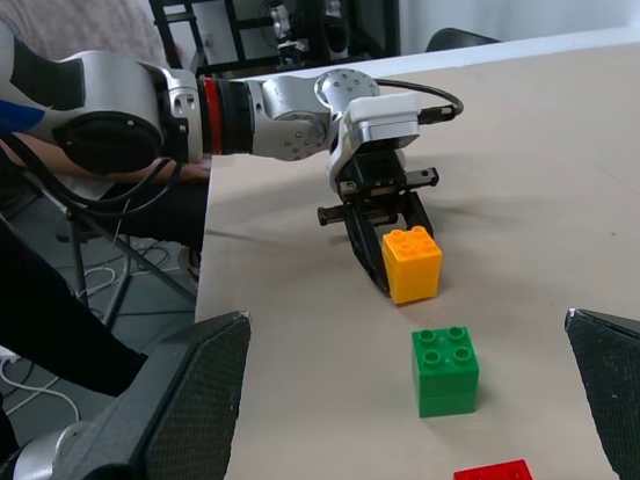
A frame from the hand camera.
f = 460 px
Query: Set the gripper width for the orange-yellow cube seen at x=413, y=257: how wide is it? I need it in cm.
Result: 3.7
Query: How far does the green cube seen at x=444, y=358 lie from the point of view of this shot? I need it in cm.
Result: 23.2
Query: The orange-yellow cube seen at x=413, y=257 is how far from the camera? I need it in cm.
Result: 29.0
